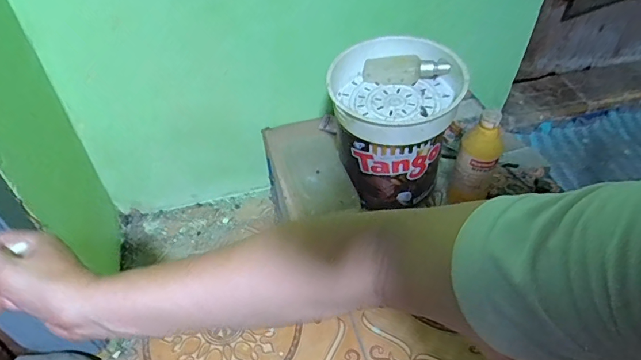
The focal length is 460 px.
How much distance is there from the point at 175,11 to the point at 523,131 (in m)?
0.74

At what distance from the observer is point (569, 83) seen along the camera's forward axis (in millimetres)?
1045

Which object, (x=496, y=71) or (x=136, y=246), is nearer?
(x=136, y=246)

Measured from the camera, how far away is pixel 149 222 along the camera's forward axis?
34.32 inches

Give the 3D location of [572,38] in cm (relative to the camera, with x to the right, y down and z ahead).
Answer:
(55.6, -31.2, 100.6)

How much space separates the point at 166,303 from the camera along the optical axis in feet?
1.20

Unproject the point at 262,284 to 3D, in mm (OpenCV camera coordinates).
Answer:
(-46, 83, 363)

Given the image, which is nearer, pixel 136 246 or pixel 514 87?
pixel 136 246

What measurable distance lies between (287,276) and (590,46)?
1.01 m

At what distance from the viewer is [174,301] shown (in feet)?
1.20

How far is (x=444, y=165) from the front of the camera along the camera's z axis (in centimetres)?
71.2

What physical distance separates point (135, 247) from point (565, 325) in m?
0.75

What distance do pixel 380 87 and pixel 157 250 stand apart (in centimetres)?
49.6

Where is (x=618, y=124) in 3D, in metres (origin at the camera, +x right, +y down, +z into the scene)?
(0.653, -0.122, 1.001)

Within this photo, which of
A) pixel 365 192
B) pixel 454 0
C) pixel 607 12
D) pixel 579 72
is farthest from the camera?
pixel 579 72

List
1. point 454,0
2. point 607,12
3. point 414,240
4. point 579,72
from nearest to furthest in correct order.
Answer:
1. point 414,240
2. point 454,0
3. point 607,12
4. point 579,72

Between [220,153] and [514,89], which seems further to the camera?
[514,89]

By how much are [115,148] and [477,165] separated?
1.878ft

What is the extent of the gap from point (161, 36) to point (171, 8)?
47mm

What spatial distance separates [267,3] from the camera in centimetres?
65.5

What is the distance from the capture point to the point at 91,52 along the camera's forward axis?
2.100 feet

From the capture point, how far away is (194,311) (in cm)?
36.9

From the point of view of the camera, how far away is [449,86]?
59.1 centimetres
